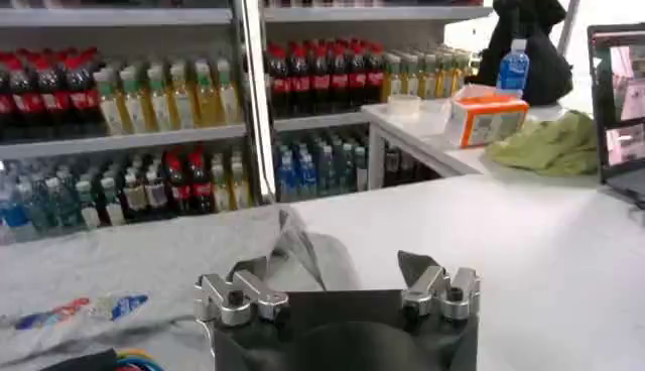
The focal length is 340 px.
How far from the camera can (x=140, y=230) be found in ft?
1.437

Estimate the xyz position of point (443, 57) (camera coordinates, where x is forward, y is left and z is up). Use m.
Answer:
(1.302, -0.461, 0.525)

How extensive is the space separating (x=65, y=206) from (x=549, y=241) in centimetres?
133.1

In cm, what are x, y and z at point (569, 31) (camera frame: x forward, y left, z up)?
(207.5, -153.0, 100.6)

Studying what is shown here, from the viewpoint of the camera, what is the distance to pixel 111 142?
1.039 meters

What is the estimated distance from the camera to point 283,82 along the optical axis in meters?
1.150

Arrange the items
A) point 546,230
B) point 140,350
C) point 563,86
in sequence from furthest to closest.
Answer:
1. point 563,86
2. point 546,230
3. point 140,350

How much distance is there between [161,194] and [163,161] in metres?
0.155

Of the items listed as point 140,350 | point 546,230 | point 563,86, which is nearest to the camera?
point 140,350

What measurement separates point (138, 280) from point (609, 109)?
70.9 centimetres

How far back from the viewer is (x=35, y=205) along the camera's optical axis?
1060 mm

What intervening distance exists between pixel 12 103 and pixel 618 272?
1.409 m

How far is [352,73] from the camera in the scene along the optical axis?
4.005 ft

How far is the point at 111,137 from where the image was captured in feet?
3.397

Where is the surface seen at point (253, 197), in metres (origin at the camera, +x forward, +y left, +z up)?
(1.277, 0.279, -0.019)

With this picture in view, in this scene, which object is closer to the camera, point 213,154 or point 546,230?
point 546,230

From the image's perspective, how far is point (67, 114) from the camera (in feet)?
3.319

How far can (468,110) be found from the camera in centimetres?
66.7

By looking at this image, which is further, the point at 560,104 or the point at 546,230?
the point at 560,104

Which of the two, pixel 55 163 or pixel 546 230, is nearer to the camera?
pixel 546 230

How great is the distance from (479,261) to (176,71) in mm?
1055

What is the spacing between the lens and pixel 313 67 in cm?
117.8

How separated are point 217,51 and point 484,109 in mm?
1104
